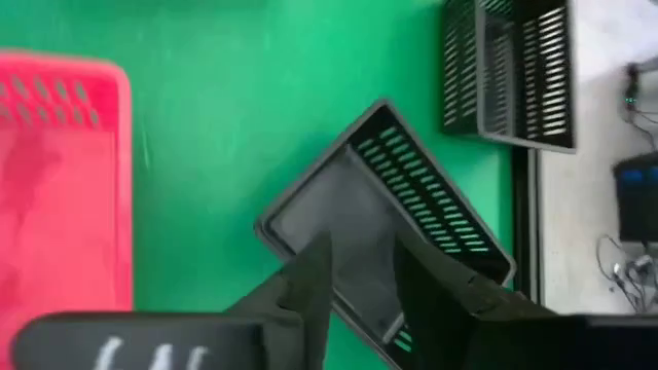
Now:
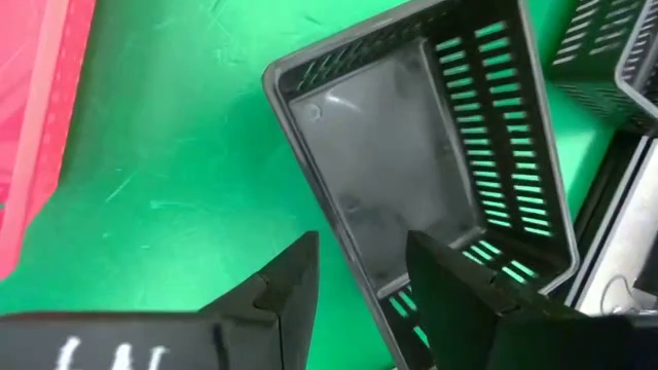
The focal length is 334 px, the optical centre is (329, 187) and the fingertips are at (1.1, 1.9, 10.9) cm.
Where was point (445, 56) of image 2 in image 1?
[367, 151]
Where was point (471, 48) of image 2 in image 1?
[381, 144]
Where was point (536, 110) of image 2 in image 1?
[437, 174]
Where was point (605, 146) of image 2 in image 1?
[509, 163]
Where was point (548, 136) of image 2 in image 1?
[453, 188]
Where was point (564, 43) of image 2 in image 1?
[446, 109]
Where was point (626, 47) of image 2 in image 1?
[480, 110]
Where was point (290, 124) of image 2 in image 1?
[275, 245]
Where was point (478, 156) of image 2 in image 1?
[417, 209]
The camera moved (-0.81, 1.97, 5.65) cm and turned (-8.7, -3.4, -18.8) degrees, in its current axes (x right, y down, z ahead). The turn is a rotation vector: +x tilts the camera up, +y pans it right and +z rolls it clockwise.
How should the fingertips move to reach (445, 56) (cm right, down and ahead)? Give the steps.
Same point in image 1: (367, 151)
Lens distortion: small
Without the rotation = (367, 151) rotated by (8.7, 3.4, 18.8) degrees = (407, 117)
Parallax in y = 117 - 56 = 61 px
Pixels from centre = 117 - 187 = -70 px
Depth = (focal length * move down - pixels from centre * move ahead) / parallax = (334 * 1.97 - (-70) * 5.65) / 61 = (657.98 - (-395.5)) / 61 = 1053.48 / 61 = 17.3 cm
Right of the camera = (x - centre x) * depth / focal length = (445 - 329) * 17.3 / 334 = 6.0 cm
Down from the camera = (y - centre y) * depth / focal length = (56 - 187) * 17.3 / 334 = -6.8 cm
From the fingertips = (right, down, depth) - fingertips = (6.0, -6.8, 17.3) - (1.1, 1.9, 10.9) = (4.9, -8.7, 6.4) cm
If I closed now, would that point be between the fingertips? no
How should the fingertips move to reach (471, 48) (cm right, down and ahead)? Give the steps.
Same point in image 1: (381, 144)
Lens distortion: small
Without the rotation = (381, 144) rotated by (8.7, 3.4, 18.8) degrees = (423, 115)
Parallax in y = 115 - 48 = 67 px
Pixels from centre = 115 - 187 = -72 px
Depth = (focal length * move down - pixels from centre * move ahead) / parallax = (334 * 1.97 - (-72) * 5.65) / 67 = (657.98 - (-406.8)) / 67 = 1064.78 / 67 = 15.9 cm
Right of the camera = (x - centre x) * depth / focal length = (471 - 329) * 15.9 / 334 = 6.8 cm
Down from the camera = (y - centre y) * depth / focal length = (48 - 187) * 15.9 / 334 = -6.6 cm
From the fingertips = (right, down, depth) - fingertips = (6.8, -6.6, 15.9) - (1.1, 1.9, 10.9) = (5.7, -8.5, 5.0) cm
If I closed now, would that point be between the fingertips? no
